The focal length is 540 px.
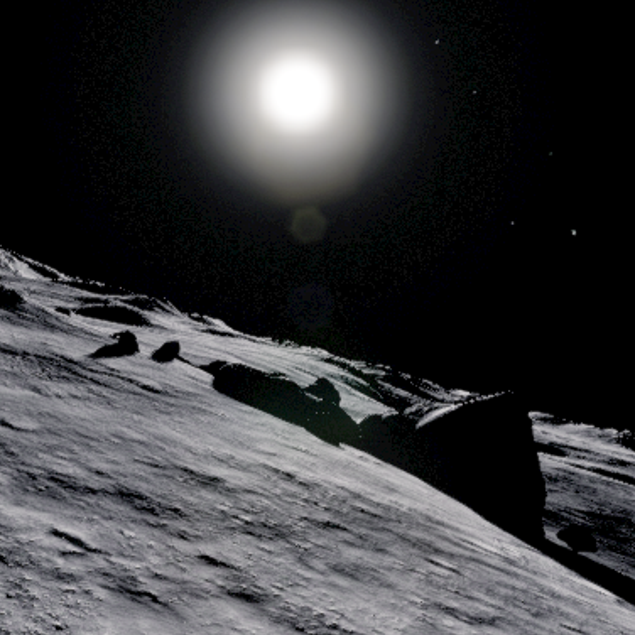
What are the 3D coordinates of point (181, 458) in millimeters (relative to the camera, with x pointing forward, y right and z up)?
(15801, -3889, -3936)

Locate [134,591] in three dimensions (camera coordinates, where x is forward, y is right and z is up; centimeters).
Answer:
(807, -261, -384)

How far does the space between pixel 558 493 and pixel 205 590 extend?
61.1m

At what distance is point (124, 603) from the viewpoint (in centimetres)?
769

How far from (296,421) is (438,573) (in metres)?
22.8

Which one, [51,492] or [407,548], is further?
[407,548]

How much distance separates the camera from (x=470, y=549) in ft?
51.0

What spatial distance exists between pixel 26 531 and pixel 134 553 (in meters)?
1.72

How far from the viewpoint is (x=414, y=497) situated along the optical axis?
70.1 feet

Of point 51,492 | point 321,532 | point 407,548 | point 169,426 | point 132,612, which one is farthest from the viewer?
point 169,426

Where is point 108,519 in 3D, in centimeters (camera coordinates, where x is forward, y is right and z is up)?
(1029, -384, -365)

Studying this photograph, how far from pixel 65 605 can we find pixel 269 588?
3353 mm

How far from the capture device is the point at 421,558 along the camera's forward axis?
44.2 feet

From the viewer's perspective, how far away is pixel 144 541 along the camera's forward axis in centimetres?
982

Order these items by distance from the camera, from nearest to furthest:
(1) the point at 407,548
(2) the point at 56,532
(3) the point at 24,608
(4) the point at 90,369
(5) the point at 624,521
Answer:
(3) the point at 24,608 → (2) the point at 56,532 → (1) the point at 407,548 → (4) the point at 90,369 → (5) the point at 624,521

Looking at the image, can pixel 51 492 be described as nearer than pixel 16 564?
No

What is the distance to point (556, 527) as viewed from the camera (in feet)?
155

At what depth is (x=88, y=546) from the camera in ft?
29.6

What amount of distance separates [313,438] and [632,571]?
1239 inches

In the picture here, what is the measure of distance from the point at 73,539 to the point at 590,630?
10404 millimetres

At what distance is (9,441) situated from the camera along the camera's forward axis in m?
13.0

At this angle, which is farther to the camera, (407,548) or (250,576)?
(407,548)

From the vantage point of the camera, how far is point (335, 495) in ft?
55.7
